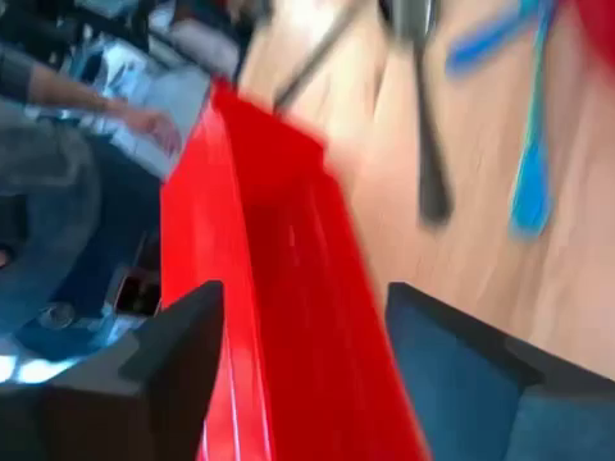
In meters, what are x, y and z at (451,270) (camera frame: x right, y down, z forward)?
(0.078, 0.022, 0.236)

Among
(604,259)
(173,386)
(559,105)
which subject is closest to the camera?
(173,386)

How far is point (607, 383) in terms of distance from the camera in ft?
0.215

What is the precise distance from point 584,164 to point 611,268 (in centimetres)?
5.1

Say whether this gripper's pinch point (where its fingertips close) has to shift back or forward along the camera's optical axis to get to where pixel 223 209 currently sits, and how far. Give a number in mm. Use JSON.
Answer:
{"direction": "forward", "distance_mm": 101}

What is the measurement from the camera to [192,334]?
0.074 m

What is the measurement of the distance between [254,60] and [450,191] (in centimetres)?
27.9

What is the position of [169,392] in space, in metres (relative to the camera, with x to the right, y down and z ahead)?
(-0.021, 0.025, 0.062)

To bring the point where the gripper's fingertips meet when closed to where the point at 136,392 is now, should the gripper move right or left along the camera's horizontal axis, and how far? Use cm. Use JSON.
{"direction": "left", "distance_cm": 2.3}

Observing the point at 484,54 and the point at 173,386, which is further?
the point at 484,54

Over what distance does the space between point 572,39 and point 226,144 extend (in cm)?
19.1

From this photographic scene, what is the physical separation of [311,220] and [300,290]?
50 mm

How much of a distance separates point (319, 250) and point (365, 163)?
0.070m

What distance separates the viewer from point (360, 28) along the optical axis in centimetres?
34.1

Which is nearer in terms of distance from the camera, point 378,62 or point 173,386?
point 173,386

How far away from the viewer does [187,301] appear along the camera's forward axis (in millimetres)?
88

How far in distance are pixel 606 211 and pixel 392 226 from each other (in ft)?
0.349

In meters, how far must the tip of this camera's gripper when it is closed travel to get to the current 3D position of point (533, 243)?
0.152

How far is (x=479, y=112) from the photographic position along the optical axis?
0.253 m

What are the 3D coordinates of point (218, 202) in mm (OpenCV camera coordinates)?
(-47, -15, 218)

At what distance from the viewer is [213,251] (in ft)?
0.691

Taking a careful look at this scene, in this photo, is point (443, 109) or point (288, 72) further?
point (288, 72)

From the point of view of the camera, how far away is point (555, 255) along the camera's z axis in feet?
0.678

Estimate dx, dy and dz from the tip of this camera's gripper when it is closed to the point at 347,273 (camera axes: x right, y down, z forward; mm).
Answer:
(25, 9, 160)

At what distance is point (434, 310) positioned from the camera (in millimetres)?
90

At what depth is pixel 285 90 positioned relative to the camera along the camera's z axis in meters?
0.383

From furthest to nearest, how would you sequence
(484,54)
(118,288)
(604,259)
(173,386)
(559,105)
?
1. (118,288)
2. (484,54)
3. (559,105)
4. (604,259)
5. (173,386)
